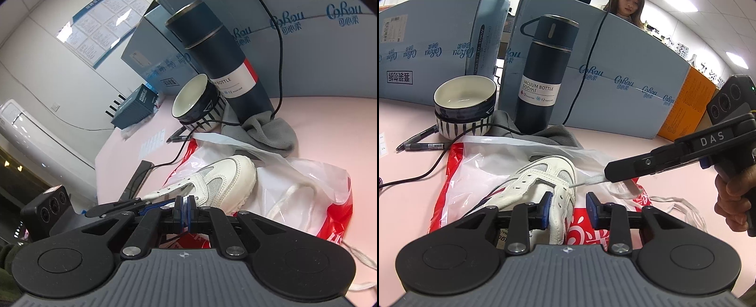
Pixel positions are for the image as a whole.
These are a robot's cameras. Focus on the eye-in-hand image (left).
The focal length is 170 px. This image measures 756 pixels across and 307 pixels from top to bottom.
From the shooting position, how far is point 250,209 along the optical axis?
0.702 feet

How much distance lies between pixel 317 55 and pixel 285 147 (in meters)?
0.147

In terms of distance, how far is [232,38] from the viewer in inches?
7.46

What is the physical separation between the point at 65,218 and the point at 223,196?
8.31 inches

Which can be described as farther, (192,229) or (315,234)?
(315,234)

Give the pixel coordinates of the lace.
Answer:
(289, 195)

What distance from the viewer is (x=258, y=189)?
0.690ft

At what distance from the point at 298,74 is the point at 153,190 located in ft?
1.238

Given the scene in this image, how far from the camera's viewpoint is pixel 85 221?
0.202m

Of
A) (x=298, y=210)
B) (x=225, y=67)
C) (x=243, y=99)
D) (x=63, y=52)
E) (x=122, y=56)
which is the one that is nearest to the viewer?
(x=298, y=210)

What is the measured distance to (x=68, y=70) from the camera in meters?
1.542

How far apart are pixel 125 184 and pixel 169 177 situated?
0.237 m

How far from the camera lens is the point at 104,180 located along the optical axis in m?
0.705

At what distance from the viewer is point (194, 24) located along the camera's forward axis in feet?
0.547

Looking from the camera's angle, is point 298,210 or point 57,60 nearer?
point 298,210

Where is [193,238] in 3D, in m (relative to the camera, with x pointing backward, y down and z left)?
(-0.232, 0.114, -0.016)

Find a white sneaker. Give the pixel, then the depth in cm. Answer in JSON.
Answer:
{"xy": [219, 179], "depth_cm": 21.8}

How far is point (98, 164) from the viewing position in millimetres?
921

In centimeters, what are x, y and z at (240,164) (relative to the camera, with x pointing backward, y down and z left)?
(-21.7, 0.9, -7.3)
